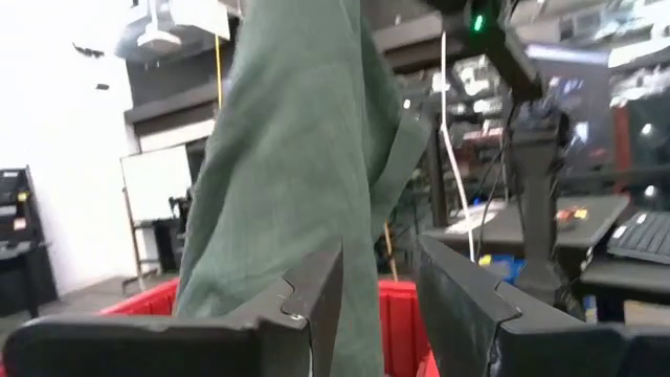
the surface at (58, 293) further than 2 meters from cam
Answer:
yes
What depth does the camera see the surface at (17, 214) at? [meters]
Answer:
2.31 meters
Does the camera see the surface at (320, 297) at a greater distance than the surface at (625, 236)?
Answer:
no
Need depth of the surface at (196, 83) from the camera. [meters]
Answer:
4.21 meters
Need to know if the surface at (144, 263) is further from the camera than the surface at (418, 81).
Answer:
yes
